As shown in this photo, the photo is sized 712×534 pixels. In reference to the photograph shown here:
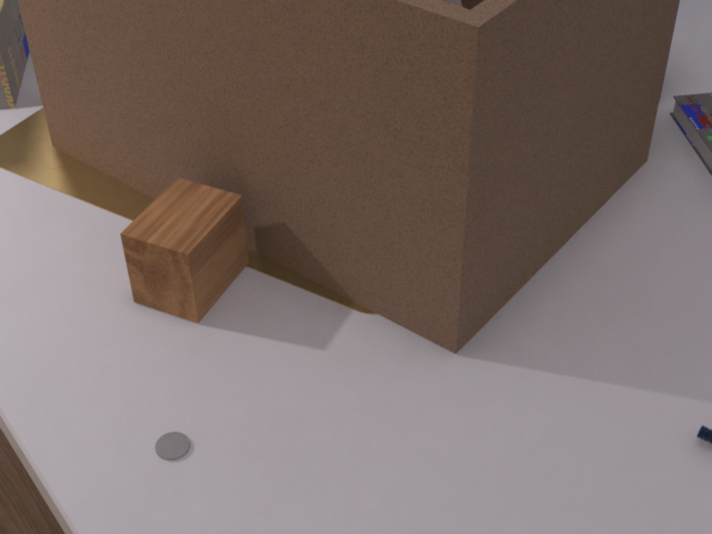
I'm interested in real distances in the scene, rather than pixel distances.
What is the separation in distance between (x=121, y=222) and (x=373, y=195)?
224 mm

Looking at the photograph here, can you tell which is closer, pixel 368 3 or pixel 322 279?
pixel 368 3

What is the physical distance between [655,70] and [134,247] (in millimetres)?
376

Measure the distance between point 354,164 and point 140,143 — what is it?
0.204m

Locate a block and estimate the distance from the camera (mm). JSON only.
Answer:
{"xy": [186, 249], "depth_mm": 635}

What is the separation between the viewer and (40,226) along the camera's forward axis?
748mm

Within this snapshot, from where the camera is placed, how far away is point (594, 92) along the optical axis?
0.655m

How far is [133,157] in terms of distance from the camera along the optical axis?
75.9 centimetres

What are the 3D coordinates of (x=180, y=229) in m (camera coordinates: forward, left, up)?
(0.650, 0.109, 0.023)

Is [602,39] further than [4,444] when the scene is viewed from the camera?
No

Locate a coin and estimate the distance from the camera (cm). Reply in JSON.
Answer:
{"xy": [173, 446], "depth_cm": 59.0}

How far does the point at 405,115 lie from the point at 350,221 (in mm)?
98

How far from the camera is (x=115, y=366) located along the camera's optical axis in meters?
0.641

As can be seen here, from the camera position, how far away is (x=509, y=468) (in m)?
0.577

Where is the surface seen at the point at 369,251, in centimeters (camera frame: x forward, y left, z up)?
(64.4, -0.8, 1.0)

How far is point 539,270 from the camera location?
0.705 metres

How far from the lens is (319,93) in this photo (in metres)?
0.597

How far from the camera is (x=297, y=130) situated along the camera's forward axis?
62.6 centimetres

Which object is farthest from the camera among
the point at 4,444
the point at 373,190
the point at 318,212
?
the point at 4,444
